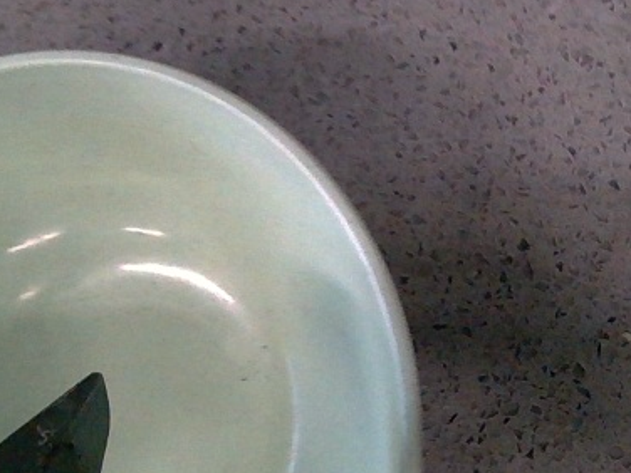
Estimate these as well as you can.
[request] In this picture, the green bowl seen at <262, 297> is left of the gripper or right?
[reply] left
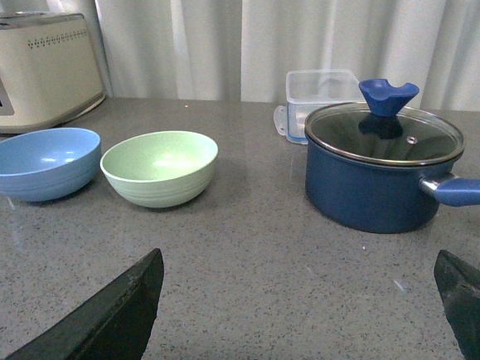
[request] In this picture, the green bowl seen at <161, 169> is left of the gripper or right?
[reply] left
